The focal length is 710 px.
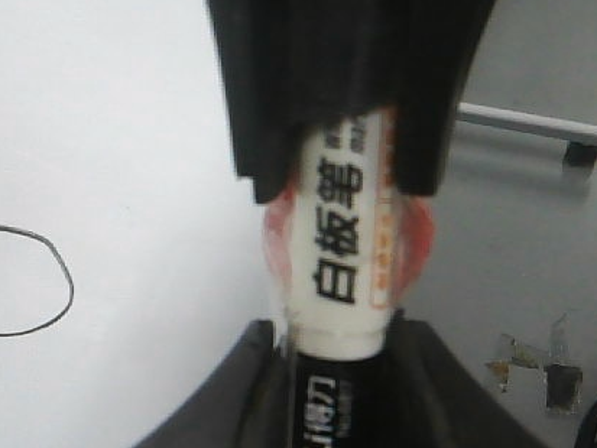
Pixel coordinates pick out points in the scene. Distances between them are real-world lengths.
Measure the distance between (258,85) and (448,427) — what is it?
0.160 feet

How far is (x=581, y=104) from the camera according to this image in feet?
4.368

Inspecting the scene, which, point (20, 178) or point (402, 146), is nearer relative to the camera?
point (402, 146)

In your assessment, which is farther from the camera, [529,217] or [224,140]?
[529,217]

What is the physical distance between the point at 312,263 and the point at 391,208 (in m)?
0.014

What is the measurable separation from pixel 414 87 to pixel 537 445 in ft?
0.150

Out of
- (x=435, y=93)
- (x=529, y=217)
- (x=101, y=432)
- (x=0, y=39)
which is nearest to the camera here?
(x=435, y=93)

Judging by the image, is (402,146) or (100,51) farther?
(100,51)

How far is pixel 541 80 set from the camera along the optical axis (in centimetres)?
138.1

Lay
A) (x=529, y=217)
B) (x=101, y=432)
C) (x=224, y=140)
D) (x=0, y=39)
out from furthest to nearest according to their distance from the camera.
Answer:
(x=529, y=217), (x=224, y=140), (x=101, y=432), (x=0, y=39)

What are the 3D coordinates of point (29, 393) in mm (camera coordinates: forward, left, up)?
(347, 126, -80)

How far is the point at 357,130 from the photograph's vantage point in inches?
3.62

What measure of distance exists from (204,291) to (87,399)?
0.083 metres

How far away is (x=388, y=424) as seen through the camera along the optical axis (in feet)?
0.352

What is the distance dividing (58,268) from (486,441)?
305 millimetres

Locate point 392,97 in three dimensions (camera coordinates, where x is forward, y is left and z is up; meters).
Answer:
(0.090, -0.012, 0.016)

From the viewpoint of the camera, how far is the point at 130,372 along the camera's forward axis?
378 mm

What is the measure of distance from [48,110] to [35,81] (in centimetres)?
1.5

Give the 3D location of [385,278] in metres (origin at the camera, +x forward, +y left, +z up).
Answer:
(0.102, -0.013, -0.008)

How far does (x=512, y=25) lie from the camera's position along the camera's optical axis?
1.462 metres

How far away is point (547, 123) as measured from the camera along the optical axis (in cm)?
122.8

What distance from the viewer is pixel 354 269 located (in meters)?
0.101

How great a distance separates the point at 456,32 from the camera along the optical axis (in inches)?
3.31
